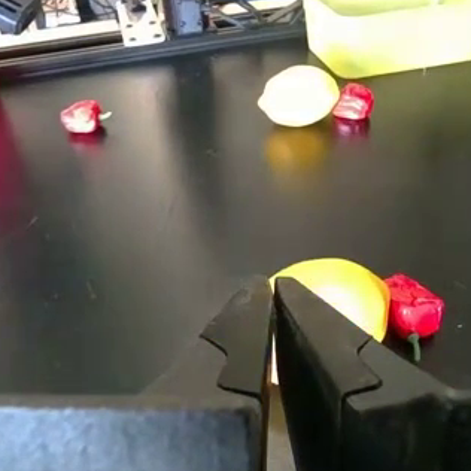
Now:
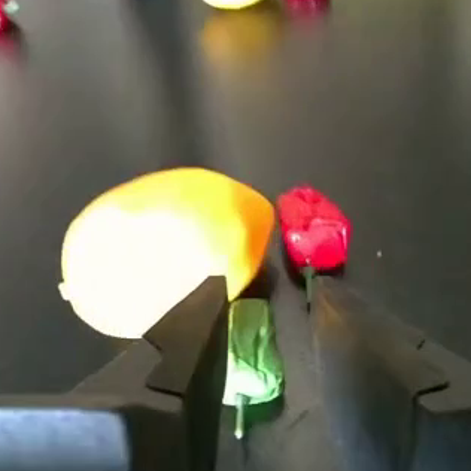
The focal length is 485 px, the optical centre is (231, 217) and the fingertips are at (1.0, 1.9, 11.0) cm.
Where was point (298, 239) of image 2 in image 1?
[408, 312]
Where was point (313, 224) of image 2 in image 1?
[418, 302]
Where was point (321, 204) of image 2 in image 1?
[417, 288]
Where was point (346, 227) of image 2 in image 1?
[441, 305]
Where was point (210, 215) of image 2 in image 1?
[358, 291]
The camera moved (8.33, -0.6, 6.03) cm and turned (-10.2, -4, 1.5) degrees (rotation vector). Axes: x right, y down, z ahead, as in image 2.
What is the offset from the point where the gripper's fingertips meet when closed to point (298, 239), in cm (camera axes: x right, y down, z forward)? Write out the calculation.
Match in image 1: (408, 312)
Lens distortion: small
Without the rotation = (408, 312) rotated by (10.2, 4, -1.5) degrees = (445, 221)
Parallax in x = 445 − 298 = 147 px
Pixels from centre = 445 − 231 = 214 px
Depth = (focal length × move right − pixels from centre × move ahead) ÷ parallax = (485 × 8.33 − 214 × 6.03) ÷ 147 = (4040.05 − 1290.42) ÷ 147 = 2749.63 ÷ 147 = 18.7 cm
Right of the camera = (x − centre x) × depth ÷ focal length = (298 − 231) × 18.7 ÷ 485 = 2.6 cm
Down from the camera = (y − centre y) × depth ÷ focal length = (239 − 217) × 18.7 ÷ 485 = 0.8 cm
From the fingertips = (right, down, depth) − fingertips = (2.6, 0.8, 18.7) − (1.0, 1.9, 11.0) = (1.6, -1.1, 7.7) cm
Between the fingers? no
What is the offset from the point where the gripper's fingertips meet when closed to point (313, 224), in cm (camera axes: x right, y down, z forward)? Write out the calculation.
Match in image 1: (418, 302)
Lens distortion: small
Without the rotation = (418, 302) rotated by (10.2, 4, -1.5) degrees = (456, 211)
Parallax in x = 456 − 313 = 143 px
Pixels from centre = 456 − 231 = 225 px
Depth = (focal length × move right − pixels from centre × move ahead) ÷ parallax = (485 × 8.33 − 225 × 6.03) ÷ 143 = (4040.05 − 1356.75) ÷ 143 = 2683.3 ÷ 143 = 18.8 cm
Right of the camera = (x − centre x) × depth ÷ focal length = (313 − 231) × 18.8 ÷ 485 = 3.2 cm
Down from the camera = (y − centre y) × depth ÷ focal length = (224 − 217) × 18.8 ÷ 485 = 0.3 cm
From the fingertips = (right, down, depth) − fingertips = (3.2, 0.3, 18.8) − (1.0, 1.9, 11.0) = (2.2, -1.6, 7.8) cm
Between the fingers? no
